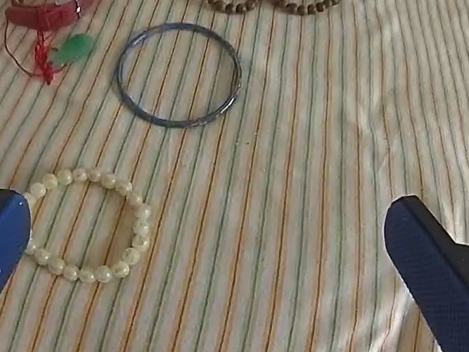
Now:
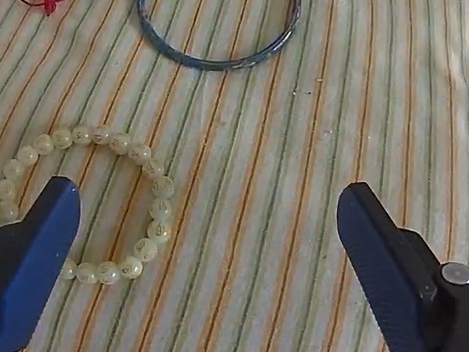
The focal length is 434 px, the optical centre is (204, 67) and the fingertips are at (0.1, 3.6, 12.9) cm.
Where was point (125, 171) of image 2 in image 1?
[113, 200]
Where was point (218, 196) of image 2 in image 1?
[182, 217]
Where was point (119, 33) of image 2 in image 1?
[104, 99]
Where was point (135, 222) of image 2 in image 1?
[122, 236]
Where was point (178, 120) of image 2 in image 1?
[151, 163]
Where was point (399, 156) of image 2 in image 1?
[317, 186]
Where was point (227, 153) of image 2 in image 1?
[188, 187]
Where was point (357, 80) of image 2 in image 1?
[284, 132]
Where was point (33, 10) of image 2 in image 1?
[34, 79]
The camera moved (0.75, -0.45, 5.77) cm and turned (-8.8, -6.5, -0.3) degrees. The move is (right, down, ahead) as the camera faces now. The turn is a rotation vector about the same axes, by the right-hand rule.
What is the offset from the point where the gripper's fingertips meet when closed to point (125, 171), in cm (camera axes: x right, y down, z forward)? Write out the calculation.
Same point in image 1: (113, 200)
Lens distortion: too large to triangulate
Depth by eye: about 14.7 cm
Right of the camera: about -2.8 cm
Down from the camera: about 3.7 cm
Offset = (right, down, depth) - fingertips = (-2.8, 3.7, 14.7) - (0.1, 3.6, 12.9) = (-2.9, 0.1, 1.8) cm
Between the fingers? no
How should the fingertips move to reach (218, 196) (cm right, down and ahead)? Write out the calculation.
Same point in image 1: (182, 217)
Lens distortion: too large to triangulate
Depth by eye: about 14.2 cm
Right of the camera: about 0.5 cm
Down from the camera: about 4.4 cm
Offset = (right, down, depth) - fingertips = (0.5, 4.4, 14.2) - (0.1, 3.6, 12.9) = (0.4, 0.8, 1.3) cm
Between the fingers? maybe
